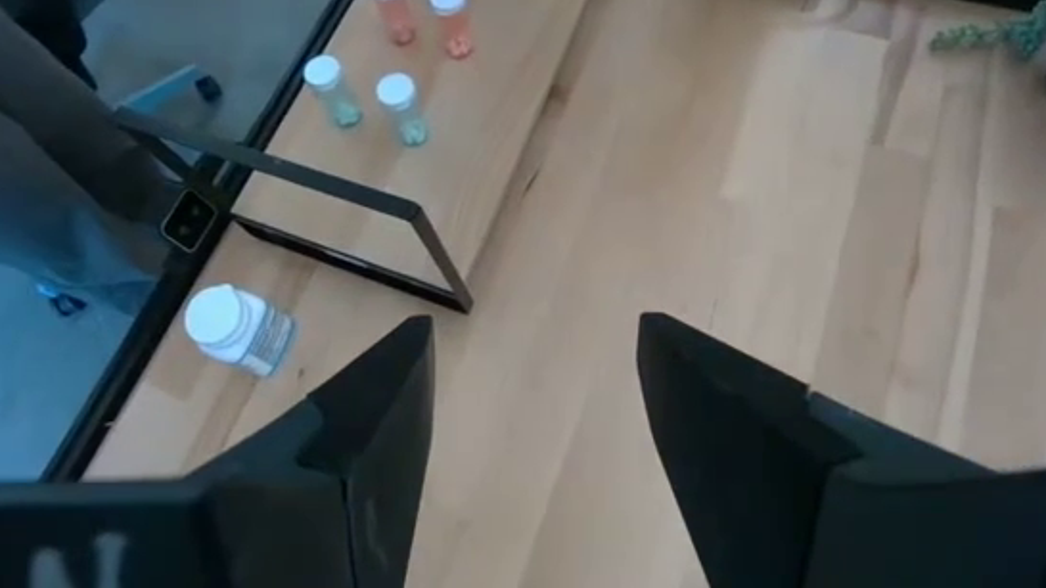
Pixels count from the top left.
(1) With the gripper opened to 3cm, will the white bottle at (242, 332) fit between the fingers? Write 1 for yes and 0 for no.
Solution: 0
